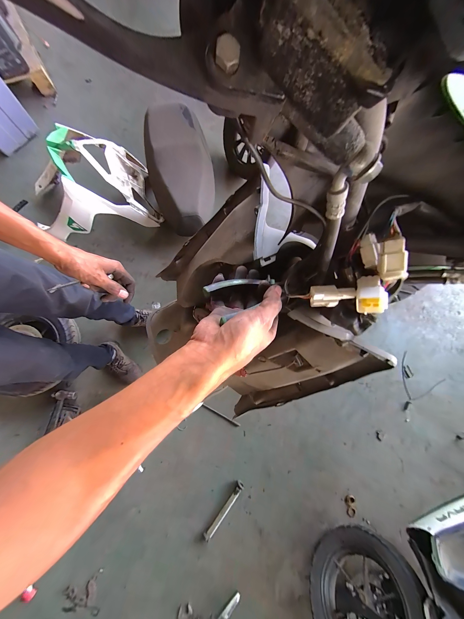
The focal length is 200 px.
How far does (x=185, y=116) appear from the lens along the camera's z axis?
0.990 m

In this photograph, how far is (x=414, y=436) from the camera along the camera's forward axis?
42.91 inches

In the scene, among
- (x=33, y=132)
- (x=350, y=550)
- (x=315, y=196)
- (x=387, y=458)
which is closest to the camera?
(x=315, y=196)

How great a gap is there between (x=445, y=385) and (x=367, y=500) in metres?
0.799

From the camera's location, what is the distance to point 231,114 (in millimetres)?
104

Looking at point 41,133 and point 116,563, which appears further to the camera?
point 41,133

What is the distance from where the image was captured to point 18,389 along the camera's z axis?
36.19 inches

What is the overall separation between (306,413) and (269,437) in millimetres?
236

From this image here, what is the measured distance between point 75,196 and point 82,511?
1.144m

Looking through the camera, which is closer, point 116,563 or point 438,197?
point 438,197

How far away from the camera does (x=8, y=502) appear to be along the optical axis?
137 millimetres

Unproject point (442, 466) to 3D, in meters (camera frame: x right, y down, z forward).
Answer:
(1.125, 0.838, 1.055)

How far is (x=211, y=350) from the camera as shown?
7.43 inches

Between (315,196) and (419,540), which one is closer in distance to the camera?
(315,196)

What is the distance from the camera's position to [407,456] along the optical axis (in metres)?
1.065

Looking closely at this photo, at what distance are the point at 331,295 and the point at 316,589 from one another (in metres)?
1.386

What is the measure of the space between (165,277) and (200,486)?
1.062m

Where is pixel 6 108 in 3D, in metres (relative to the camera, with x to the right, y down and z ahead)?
(-1.241, -1.107, 1.085)

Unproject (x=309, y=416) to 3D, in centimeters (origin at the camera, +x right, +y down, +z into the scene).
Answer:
(41.6, 57.2, 105.3)

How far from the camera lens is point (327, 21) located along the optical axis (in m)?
0.066

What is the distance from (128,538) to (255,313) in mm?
1336

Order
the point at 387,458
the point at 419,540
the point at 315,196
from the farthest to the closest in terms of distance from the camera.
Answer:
1. the point at 387,458
2. the point at 419,540
3. the point at 315,196

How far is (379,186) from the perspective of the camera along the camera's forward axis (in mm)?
227
